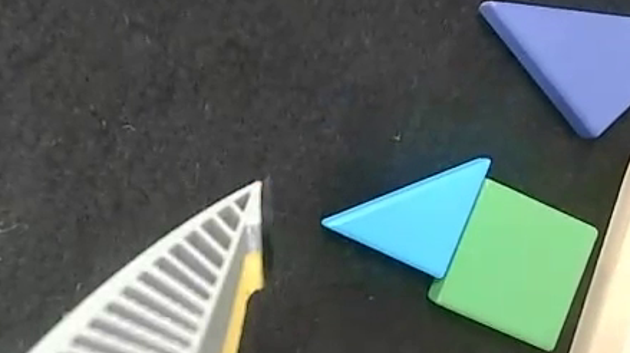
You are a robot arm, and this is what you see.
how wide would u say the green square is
approximately 0.034 metres
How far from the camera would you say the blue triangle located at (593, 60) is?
approximately 0.175 metres
